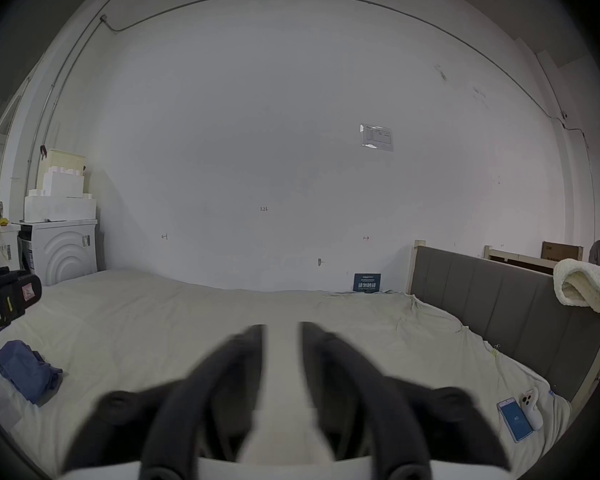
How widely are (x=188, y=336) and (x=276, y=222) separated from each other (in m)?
0.749

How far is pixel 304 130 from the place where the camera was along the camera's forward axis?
1.091 metres

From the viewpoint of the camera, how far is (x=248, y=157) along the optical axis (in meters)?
1.087

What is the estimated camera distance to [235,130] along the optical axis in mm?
1064

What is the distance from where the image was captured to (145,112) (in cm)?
99.6

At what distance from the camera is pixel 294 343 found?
1.988 ft

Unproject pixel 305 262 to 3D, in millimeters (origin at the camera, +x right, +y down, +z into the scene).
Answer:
(31, 128, 1163)

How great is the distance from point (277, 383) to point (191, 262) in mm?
953

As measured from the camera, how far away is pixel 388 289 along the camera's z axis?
1.206 meters

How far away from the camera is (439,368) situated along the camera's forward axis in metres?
0.428

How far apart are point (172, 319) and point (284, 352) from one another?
440 mm

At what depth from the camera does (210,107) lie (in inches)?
40.68

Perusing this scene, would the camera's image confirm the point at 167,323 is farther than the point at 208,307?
No

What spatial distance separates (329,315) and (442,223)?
3.346ft

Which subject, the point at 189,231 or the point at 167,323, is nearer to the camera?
the point at 167,323

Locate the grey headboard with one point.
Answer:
[500,303]

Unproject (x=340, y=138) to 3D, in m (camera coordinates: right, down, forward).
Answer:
(0.247, -0.600, 1.108)

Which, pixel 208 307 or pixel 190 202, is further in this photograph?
pixel 190 202
